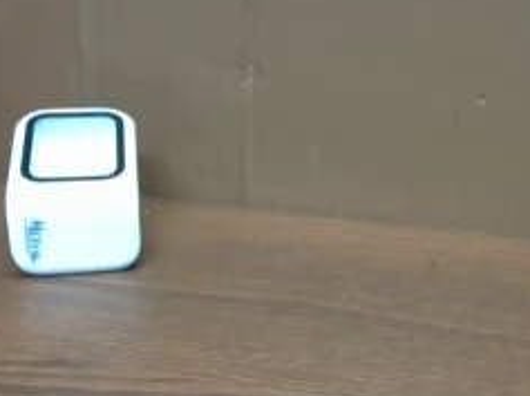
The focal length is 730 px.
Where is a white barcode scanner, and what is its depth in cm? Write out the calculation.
Position in the image: (70, 191)
Edge pixels: (8, 194), (137, 187)
Span in pixels = √((137 - 8)² + (194 - 187)²) = 129 px
Real span ≈ 8.7 cm
Depth = focal length × real span / span in pixels = 730 × 8.7 / 129 = 49.2 cm
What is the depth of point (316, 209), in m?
0.643
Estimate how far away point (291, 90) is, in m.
0.603
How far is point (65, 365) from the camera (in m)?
0.423
